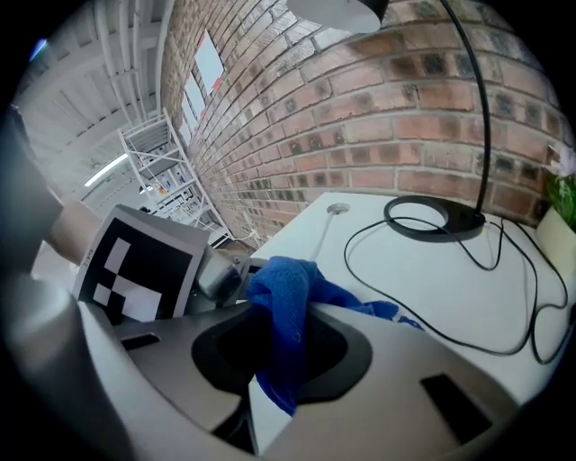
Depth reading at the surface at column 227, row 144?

about 25.4 in

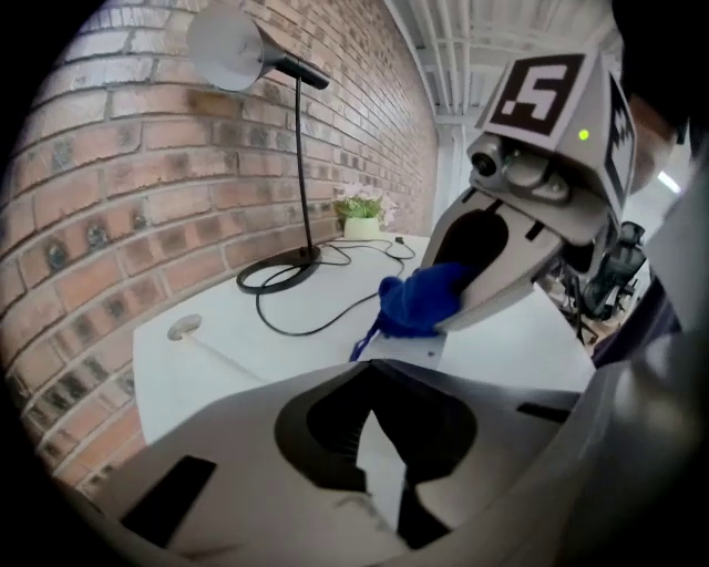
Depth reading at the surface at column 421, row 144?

about 56.9 in

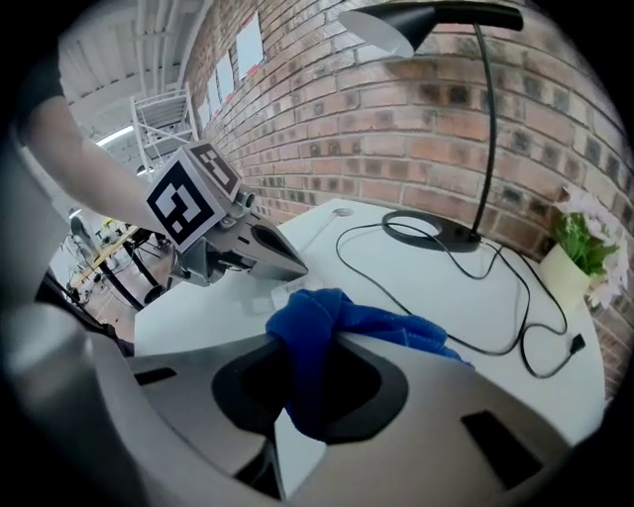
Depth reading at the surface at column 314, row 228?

about 13.1 in

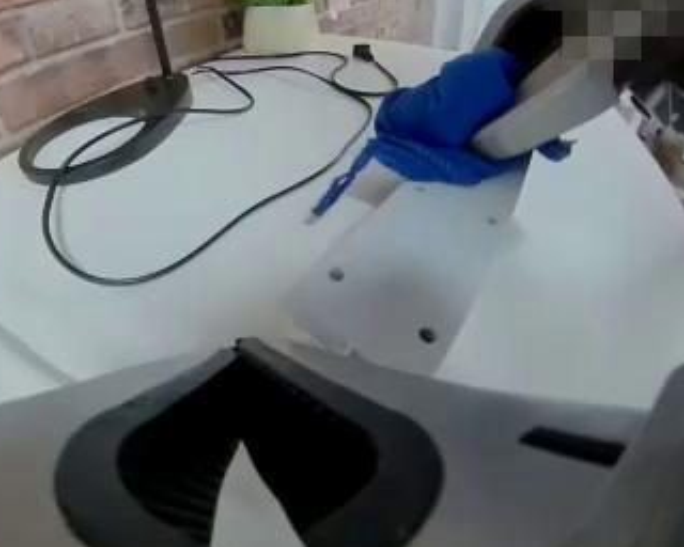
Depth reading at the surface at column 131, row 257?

about 5.9 in

